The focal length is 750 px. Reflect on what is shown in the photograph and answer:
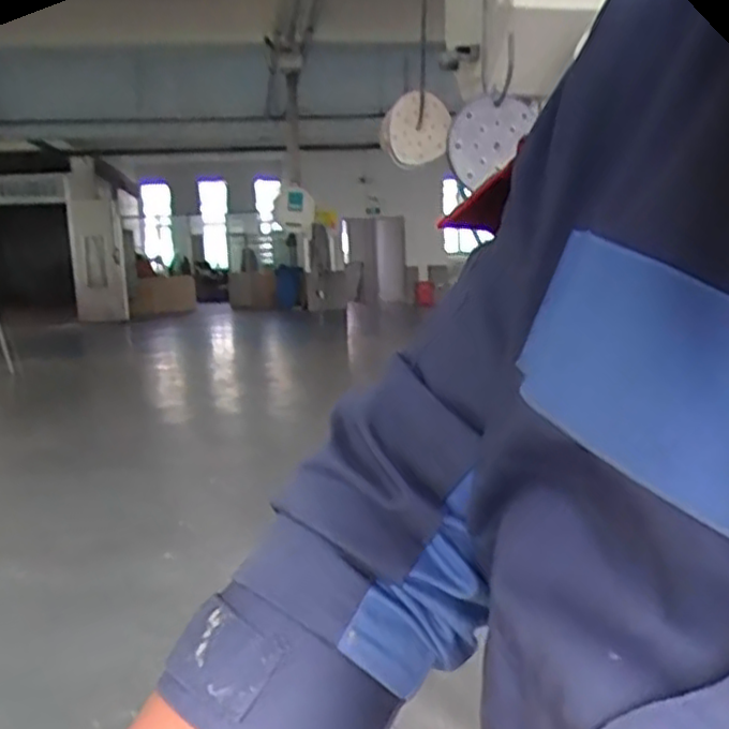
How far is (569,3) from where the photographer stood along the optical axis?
1.109 m

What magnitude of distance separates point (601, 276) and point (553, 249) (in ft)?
0.145

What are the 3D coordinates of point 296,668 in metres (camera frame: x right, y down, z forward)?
(-0.026, 0.115, 0.283)

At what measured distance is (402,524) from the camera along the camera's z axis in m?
0.289

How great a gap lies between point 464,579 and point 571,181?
0.158m

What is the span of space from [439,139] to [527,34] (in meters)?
0.331

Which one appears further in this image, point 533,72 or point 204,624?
point 533,72

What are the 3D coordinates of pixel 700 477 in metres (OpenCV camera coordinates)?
(0.083, 0.028, 0.185)

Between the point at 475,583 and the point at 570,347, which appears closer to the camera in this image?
the point at 570,347

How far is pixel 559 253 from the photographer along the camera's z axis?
9.84 inches

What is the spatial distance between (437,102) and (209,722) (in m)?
1.306

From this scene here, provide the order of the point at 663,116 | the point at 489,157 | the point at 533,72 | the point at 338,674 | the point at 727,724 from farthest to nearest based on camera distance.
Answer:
1. the point at 533,72
2. the point at 489,157
3. the point at 338,674
4. the point at 663,116
5. the point at 727,724

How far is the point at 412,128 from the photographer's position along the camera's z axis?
4.605ft

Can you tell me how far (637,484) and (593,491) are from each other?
0.067 ft

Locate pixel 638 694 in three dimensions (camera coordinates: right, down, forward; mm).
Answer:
(64, 77, 175)

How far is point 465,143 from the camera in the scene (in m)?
1.024

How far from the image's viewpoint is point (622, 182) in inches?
8.74

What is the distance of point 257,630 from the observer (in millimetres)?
292

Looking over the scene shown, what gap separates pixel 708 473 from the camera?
0.184m

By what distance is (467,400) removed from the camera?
0.277 m

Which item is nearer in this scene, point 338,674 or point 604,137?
point 604,137

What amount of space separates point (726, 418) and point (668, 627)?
0.195 feet

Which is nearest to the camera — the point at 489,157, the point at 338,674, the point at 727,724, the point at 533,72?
the point at 727,724
